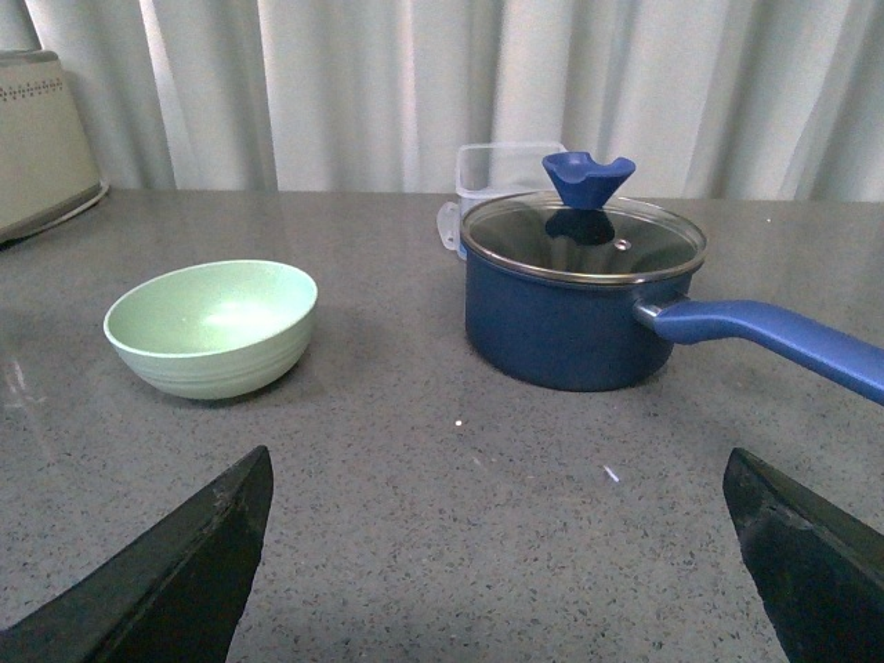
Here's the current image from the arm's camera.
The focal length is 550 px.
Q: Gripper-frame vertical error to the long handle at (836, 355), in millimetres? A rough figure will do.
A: down by 59 mm
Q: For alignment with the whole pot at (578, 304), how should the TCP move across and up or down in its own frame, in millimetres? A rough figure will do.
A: right by 74 mm / down by 82 mm
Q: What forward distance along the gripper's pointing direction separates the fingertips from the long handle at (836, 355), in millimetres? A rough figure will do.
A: 132 mm
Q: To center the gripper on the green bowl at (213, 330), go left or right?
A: left
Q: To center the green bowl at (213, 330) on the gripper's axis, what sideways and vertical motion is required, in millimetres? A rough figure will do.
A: left by 187 mm / down by 138 mm
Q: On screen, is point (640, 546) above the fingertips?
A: no
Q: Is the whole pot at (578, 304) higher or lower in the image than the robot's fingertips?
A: higher
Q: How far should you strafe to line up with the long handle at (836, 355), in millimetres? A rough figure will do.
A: right by 168 mm
